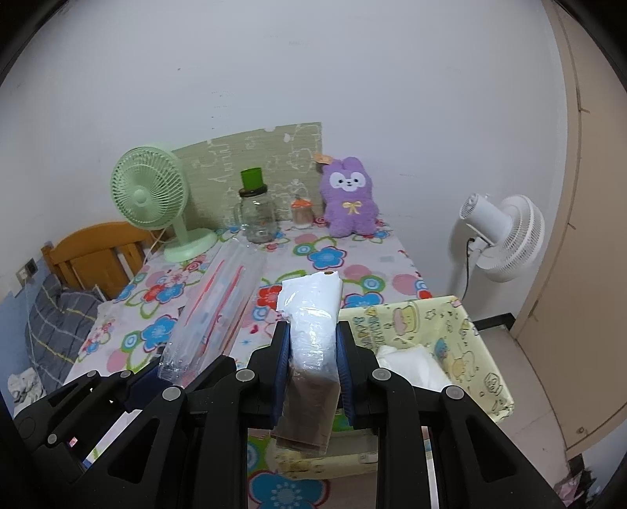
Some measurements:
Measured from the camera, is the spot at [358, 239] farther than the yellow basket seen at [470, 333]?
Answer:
yes
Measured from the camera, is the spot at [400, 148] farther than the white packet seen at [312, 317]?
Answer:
yes
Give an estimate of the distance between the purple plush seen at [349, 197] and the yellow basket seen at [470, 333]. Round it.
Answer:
43 centimetres
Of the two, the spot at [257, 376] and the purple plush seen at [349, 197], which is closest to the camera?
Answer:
the spot at [257, 376]
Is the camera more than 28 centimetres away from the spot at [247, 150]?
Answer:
yes
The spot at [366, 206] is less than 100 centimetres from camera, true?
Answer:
yes
